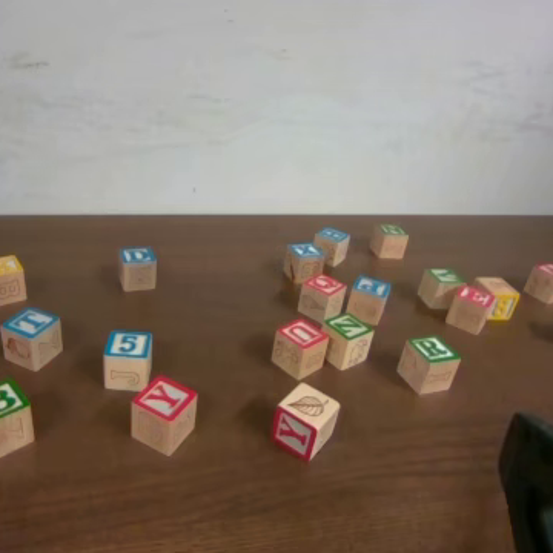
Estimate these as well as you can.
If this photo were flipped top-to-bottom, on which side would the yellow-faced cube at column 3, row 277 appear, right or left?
left
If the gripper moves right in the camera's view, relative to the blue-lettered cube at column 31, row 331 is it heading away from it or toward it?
away from it
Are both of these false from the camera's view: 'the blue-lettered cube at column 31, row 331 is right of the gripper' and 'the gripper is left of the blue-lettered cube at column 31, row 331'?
yes
